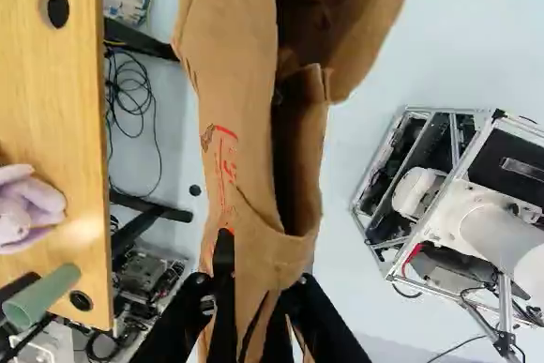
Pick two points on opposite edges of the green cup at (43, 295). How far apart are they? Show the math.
True size ≈ 7.2 cm
Opposite edges: (35, 282), (50, 305)
Size in pixels = sqrt((50 - 35)^2 + (305 - 282)^2) = 27 px
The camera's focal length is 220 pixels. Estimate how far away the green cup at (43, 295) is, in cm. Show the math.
Depth = focal length * true size / size in pixels = 220 * 7.2 / 27 = 58.7 cm
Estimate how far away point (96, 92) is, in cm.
49.8
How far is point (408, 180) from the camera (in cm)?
72.8
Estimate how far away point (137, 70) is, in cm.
117.1
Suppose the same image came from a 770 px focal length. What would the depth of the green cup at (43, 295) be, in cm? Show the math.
Depth = focal length * true size / size in pixels = 770 * 7.2 / 27 = 205.3 cm
